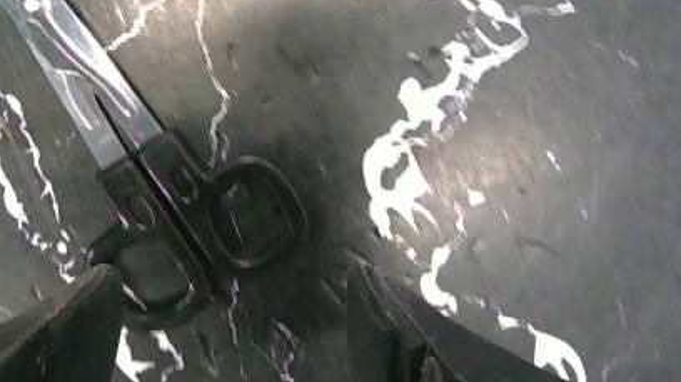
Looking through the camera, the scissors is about 17.8cm away.
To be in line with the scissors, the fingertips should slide 1.8cm left.
